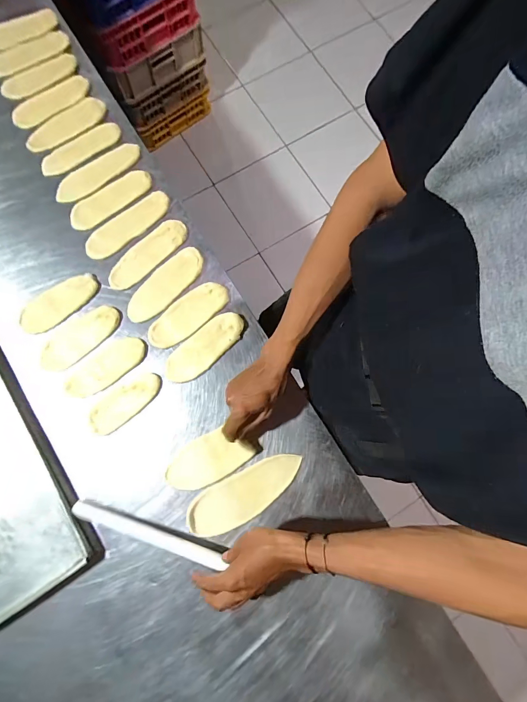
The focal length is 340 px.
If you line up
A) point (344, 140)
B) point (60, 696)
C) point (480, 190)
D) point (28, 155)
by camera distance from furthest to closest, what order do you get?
point (344, 140), point (28, 155), point (60, 696), point (480, 190)

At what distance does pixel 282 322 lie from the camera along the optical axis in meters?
0.491

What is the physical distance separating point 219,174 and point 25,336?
4.312 ft

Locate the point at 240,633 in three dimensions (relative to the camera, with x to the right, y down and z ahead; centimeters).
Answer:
(-3.7, 44.2, 54.4)

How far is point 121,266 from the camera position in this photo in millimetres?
629

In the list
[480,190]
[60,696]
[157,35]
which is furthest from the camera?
[157,35]

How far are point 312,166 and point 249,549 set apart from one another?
1616 millimetres

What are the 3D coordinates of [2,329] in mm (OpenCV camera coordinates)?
(-475, -39, 605)

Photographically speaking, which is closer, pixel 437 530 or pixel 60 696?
pixel 437 530

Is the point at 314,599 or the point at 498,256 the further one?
the point at 314,599

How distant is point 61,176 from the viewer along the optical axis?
2.149 feet

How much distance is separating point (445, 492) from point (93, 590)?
55.2 cm

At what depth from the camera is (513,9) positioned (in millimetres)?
213

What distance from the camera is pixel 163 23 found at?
1.128 metres

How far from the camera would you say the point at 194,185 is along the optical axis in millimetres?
1514

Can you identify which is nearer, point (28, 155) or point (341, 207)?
point (341, 207)

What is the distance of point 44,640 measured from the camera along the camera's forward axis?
543 millimetres

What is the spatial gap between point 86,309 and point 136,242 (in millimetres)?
155

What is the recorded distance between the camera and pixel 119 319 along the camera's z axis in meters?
0.602

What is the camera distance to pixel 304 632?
548mm

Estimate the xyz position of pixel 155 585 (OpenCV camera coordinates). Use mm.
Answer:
(-175, 376, 551)

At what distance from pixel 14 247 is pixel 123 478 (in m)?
0.485

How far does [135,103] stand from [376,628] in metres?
1.737
